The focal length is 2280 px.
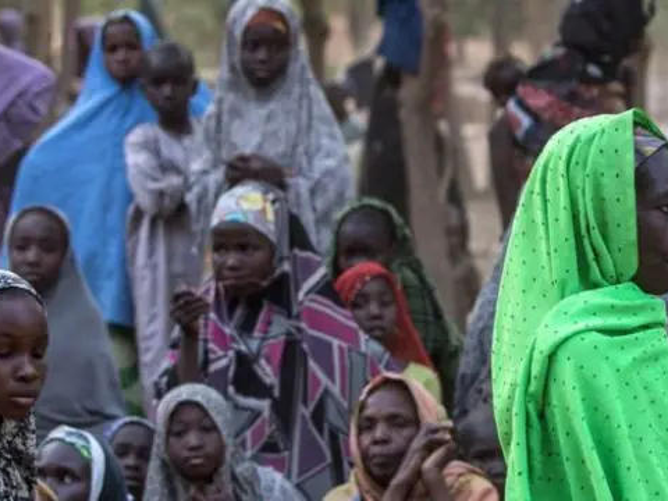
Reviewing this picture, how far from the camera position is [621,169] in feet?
14.7

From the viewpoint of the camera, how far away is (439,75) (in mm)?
12234

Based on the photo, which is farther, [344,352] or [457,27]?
[457,27]

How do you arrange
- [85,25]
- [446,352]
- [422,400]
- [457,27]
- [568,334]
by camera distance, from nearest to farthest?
[568,334] → [422,400] → [446,352] → [85,25] → [457,27]

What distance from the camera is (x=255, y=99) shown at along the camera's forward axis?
9539 mm

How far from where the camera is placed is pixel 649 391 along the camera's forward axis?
4.42 metres

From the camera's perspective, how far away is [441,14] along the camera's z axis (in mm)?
12109

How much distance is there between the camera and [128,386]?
31.5 ft

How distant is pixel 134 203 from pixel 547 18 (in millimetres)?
21657

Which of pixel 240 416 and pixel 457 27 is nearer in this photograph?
pixel 240 416

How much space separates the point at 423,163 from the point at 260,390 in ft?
14.0

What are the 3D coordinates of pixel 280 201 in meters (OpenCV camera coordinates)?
(-0.19, -0.18, 8.08)

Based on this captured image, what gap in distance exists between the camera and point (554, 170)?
4523 millimetres

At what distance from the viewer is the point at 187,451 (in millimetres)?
7047

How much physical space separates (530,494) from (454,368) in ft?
14.6

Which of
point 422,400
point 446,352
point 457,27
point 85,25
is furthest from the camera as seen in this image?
point 457,27

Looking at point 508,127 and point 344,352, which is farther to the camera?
point 508,127

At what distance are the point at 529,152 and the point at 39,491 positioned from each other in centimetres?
332

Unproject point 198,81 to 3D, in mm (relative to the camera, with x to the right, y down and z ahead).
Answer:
(-630, -786, 10587)

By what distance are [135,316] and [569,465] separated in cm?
566

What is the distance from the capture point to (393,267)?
29.2 feet

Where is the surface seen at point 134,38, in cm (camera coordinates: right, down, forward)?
(-91, -96, 1034)

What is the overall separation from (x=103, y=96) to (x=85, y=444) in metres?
4.14
